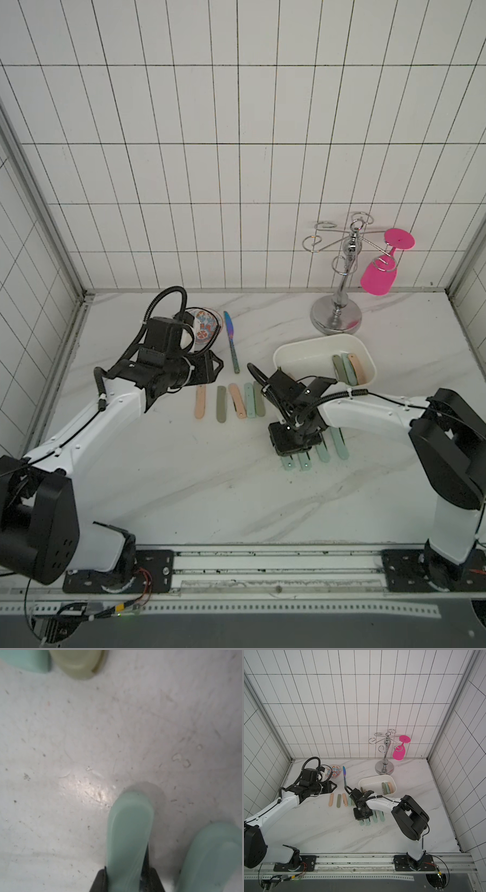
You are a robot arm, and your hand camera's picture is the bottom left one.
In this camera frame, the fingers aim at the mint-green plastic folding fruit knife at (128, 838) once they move up.
